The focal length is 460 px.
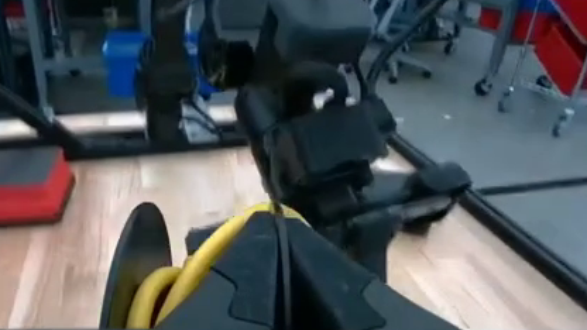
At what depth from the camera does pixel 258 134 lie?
312 millimetres

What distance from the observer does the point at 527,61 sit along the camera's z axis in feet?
11.198

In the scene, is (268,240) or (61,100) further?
(61,100)

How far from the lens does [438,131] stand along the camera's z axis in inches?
110.16

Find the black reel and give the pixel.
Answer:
(137, 270)

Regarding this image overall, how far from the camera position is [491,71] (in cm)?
339.3

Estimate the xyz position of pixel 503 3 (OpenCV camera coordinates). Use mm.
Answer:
(1393, -1092, 3241)

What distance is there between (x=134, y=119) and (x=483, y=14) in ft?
11.251

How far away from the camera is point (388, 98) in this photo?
128.30 inches

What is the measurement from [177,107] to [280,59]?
1.435 feet

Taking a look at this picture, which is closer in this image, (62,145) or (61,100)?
(62,145)

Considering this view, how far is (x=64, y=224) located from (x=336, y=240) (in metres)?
0.382

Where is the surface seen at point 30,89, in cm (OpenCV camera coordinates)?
(-152.9, -43.9, 246.6)

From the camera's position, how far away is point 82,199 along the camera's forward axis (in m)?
0.568

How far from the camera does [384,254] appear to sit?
288mm

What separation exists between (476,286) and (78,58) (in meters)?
2.578

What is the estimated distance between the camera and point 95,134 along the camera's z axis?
27.30 inches

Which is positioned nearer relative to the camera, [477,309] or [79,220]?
[477,309]
